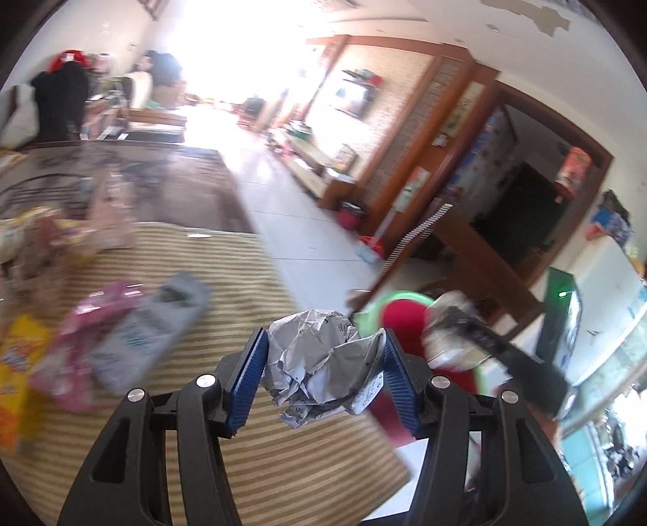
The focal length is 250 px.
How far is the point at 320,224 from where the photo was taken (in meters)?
2.329

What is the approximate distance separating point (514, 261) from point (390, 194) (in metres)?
2.259

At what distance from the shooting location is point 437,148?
74.56 inches

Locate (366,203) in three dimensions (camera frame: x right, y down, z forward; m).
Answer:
(0.454, -0.731, 2.528)

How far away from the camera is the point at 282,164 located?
126.79 inches

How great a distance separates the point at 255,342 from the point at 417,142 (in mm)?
2432

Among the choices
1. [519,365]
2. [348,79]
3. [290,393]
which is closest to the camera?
[290,393]

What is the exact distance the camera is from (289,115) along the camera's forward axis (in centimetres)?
373.8

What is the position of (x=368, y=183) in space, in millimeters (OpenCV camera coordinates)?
(478, -962, 2512)

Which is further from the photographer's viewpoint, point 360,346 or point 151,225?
point 151,225

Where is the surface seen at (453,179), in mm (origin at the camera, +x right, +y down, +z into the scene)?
(1219, -881, 1997)

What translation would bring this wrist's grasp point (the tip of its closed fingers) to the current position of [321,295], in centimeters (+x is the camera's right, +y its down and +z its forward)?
(-1.6, 11.0, 145.1)

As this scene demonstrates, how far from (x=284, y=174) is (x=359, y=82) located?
1591mm

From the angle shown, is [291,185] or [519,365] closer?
[519,365]

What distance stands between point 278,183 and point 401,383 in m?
2.836

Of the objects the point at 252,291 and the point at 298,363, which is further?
the point at 252,291

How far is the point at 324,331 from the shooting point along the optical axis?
0.352 feet

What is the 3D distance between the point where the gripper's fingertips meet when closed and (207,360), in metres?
0.157

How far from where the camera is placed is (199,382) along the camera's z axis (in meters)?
0.066

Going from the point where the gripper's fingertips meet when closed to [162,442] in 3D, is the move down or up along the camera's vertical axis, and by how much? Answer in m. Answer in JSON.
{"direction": "down", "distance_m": 0.018}

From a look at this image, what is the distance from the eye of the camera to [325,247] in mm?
2058

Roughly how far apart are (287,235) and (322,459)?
1832 millimetres

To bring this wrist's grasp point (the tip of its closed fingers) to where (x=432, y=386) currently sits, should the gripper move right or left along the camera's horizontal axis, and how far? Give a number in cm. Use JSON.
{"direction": "right", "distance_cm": 3.4}

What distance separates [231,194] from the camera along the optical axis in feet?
1.593

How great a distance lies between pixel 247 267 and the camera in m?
0.349

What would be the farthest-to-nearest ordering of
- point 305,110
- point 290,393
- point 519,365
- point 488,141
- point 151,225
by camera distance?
1. point 305,110
2. point 488,141
3. point 151,225
4. point 519,365
5. point 290,393

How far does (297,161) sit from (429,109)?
1.693 m
